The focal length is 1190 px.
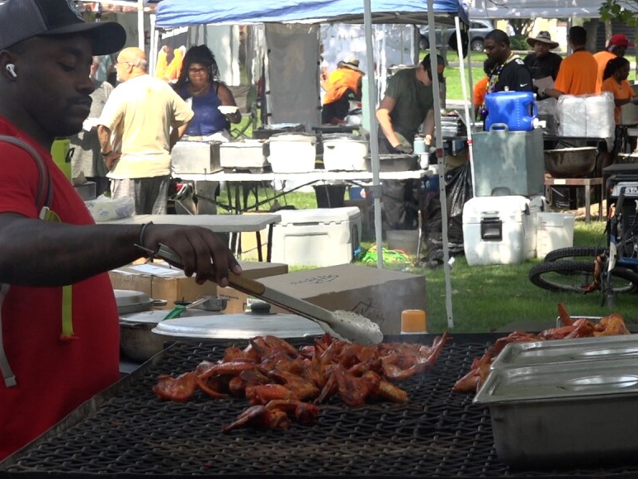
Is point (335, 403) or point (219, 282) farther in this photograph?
point (335, 403)

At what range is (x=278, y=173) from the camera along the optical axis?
12418mm

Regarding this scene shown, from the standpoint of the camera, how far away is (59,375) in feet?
9.14

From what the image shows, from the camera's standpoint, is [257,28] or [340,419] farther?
[257,28]

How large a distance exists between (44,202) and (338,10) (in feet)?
36.5

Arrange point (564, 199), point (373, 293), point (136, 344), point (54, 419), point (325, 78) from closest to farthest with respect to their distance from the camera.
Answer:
point (54, 419) → point (136, 344) → point (373, 293) → point (564, 199) → point (325, 78)

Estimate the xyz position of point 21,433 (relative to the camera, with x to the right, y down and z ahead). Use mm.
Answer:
(-678, 442, 2730)

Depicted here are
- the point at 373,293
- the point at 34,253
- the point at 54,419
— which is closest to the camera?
the point at 34,253

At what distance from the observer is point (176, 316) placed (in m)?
4.55

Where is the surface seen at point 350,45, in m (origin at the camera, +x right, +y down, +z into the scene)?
(0.53, -3.26, 19.90)

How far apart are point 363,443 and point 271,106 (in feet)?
44.7

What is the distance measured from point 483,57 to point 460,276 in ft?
121

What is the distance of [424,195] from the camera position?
12.9m

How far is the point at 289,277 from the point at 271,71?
10514 millimetres

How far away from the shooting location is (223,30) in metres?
18.0

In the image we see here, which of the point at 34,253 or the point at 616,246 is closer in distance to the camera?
the point at 34,253

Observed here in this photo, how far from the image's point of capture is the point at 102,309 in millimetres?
2893

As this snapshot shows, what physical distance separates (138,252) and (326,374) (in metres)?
1.00

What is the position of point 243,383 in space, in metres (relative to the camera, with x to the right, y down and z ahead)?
(-0.21, 0.40, 3.34)

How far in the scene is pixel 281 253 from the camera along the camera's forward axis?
11804mm

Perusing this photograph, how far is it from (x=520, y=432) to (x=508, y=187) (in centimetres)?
1062

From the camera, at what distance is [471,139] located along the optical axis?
12.8 meters

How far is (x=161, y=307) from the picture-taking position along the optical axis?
528 cm
